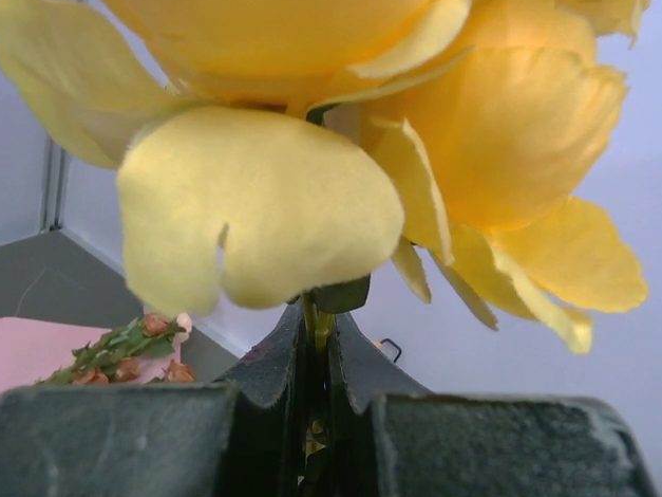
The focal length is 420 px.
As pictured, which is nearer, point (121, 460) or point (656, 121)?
point (121, 460)

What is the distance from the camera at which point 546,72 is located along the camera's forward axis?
7.2cm

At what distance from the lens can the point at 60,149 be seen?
0.79 m

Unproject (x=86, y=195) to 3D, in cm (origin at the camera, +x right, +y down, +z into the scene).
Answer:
(-49.4, -10.8, 82.7)

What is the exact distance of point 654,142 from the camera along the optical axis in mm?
464

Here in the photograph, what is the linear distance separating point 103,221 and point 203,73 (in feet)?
2.89

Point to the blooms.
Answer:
(310, 120)

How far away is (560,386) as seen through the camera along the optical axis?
0.59 m

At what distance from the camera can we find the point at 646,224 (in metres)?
0.49

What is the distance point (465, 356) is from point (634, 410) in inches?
9.13

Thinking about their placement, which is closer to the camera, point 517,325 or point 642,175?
point 642,175

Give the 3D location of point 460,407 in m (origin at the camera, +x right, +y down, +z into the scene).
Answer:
(0.010, 0.013, 0.033)

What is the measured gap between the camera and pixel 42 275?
29.03 inches

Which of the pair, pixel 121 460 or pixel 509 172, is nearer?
pixel 121 460

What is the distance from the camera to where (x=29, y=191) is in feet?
2.62

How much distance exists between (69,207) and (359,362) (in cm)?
95.5

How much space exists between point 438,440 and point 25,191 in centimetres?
97.3

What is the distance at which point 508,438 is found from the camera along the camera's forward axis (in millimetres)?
31
